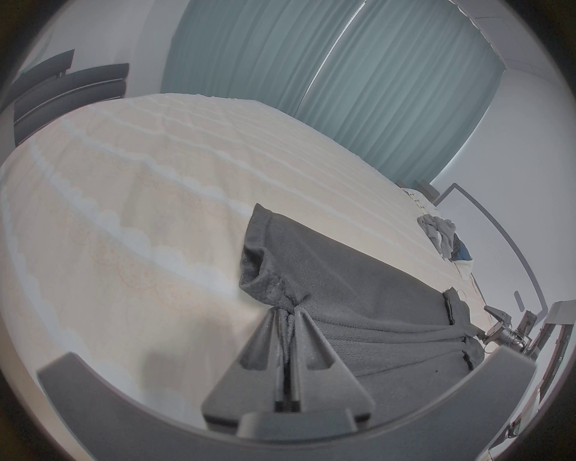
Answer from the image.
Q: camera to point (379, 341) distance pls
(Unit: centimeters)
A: I'd estimate 11.0 centimeters.
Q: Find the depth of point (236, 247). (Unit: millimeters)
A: Approximately 115 millimeters.
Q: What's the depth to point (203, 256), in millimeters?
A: 97 millimeters from the camera.
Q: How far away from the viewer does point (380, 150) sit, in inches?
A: Roughly 51.8 inches.
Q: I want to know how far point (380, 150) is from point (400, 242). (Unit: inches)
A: Around 58.8 inches, point to point.
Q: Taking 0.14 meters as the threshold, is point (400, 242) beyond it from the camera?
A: yes
